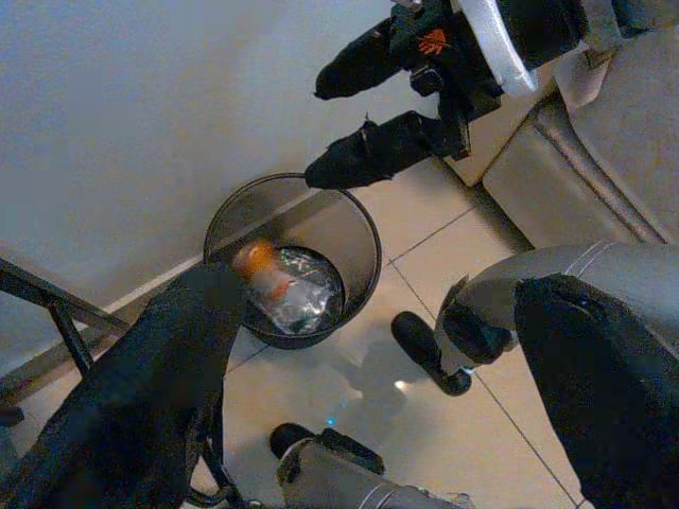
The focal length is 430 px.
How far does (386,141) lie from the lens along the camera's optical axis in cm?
22.0

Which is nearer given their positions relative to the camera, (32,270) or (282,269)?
(32,270)

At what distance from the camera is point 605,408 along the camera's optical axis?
7.3 centimetres

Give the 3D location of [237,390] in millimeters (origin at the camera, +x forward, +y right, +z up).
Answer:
(736, -180, -234)

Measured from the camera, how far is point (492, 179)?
0.91m

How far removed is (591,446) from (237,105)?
19.21 inches

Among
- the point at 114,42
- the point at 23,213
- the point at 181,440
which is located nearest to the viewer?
the point at 181,440

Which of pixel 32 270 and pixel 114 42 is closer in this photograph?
pixel 114 42

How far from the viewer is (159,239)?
621mm

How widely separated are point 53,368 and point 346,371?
47.1 centimetres

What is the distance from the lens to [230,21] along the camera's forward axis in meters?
0.39

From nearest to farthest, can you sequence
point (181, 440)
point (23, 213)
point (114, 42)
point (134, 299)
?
point (181, 440)
point (114, 42)
point (23, 213)
point (134, 299)

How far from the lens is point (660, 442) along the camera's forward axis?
6.1 cm

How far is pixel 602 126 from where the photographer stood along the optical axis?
65.4 centimetres

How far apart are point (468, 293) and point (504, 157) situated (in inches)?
19.33

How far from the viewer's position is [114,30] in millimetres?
327

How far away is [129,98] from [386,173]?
11.24 inches

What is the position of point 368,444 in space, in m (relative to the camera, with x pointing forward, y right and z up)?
(0.750, 0.045, -0.332)

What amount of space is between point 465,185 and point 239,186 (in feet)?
1.67

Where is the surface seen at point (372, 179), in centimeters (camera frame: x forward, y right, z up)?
(23.7, 1.7, 4.1)

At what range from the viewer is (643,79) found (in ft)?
1.87

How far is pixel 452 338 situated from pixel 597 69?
1.411 ft

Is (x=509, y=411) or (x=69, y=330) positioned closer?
(x=69, y=330)
